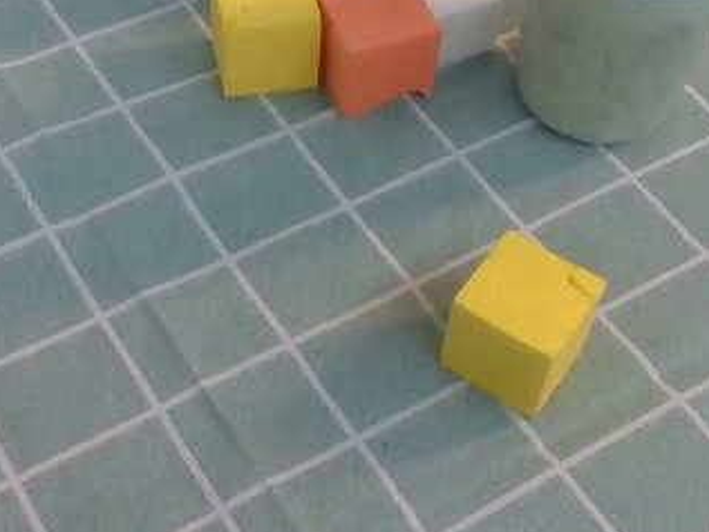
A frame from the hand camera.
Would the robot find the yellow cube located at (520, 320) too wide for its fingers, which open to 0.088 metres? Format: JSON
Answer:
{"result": false}
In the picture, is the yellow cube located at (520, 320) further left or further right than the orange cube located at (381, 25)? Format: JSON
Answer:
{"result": "right"}
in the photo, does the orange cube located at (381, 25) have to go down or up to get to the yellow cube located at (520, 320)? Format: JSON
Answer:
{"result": "down"}
